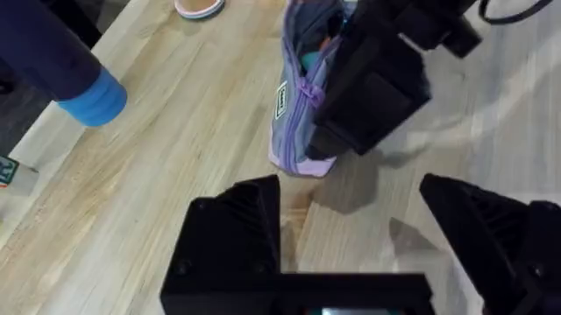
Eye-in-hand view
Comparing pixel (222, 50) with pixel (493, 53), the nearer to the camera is pixel (493, 53).
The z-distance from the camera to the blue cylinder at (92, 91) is 387mm.
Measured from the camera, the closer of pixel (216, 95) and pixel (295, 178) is pixel (295, 178).
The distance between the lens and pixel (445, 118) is 355mm.
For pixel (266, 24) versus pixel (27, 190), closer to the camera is pixel (27, 190).
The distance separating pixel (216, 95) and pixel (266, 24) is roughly 137mm.
